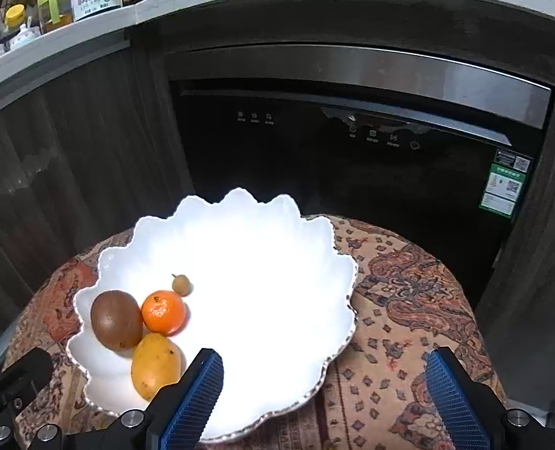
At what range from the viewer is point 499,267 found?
0.381 metres

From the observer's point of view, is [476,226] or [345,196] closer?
[476,226]

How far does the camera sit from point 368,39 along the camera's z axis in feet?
1.061

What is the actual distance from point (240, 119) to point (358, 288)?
32.8cm

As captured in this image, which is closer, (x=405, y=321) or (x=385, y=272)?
(x=405, y=321)

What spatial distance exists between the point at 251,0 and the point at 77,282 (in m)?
0.456

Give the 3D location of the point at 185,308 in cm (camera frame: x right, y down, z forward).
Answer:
(-9.7, 8.3, 32.0)

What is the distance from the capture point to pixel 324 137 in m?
0.441

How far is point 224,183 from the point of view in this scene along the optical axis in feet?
2.058

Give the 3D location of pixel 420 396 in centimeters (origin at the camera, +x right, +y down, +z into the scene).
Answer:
(12.0, 14.6, 23.1)

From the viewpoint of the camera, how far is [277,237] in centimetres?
36.2

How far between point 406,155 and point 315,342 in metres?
0.257

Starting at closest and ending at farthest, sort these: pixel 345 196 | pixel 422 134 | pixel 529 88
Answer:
pixel 529 88
pixel 422 134
pixel 345 196

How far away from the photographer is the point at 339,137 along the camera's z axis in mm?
426

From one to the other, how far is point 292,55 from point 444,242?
1.086 feet

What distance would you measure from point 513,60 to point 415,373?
329mm

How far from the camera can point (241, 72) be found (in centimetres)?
44.9

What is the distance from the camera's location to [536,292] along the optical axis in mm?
357

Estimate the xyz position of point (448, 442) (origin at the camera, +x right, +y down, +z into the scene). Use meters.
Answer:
(0.134, 0.174, 0.193)

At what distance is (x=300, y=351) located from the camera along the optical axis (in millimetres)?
276

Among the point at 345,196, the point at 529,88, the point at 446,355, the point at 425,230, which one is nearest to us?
the point at 446,355

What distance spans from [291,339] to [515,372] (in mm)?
511

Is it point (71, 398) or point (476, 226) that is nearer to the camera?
point (71, 398)
